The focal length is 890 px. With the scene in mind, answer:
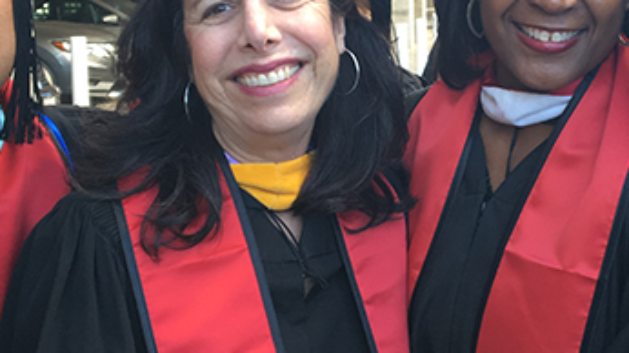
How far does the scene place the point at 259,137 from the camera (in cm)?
196

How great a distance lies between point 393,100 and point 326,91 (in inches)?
11.5

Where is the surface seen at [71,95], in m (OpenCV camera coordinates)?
(-2.90, -0.98, 10.94)

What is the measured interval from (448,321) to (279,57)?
70 centimetres

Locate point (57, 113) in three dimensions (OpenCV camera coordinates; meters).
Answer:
(-0.67, -0.17, 2.39)

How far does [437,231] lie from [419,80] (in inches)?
48.9

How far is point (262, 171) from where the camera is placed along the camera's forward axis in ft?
6.42

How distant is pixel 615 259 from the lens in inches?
72.0

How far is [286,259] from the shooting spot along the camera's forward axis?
193cm

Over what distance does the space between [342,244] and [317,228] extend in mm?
71

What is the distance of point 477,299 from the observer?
1.97 meters

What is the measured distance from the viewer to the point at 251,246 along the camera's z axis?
73.9 inches

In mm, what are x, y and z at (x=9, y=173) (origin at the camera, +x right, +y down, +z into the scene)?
(-660, -7, 2000)

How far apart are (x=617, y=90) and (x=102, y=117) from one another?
3.99ft

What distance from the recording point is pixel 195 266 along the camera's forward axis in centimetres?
183

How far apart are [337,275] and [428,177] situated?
38 cm

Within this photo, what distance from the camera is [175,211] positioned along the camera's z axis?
185cm

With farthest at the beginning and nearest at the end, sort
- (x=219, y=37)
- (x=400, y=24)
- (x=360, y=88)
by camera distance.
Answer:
1. (x=400, y=24)
2. (x=360, y=88)
3. (x=219, y=37)

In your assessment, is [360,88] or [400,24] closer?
[360,88]

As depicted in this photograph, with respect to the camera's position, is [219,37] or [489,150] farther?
[489,150]

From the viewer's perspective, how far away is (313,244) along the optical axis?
1.96 meters

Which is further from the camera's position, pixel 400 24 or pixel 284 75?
pixel 400 24

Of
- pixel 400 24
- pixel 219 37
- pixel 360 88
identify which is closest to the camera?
pixel 219 37
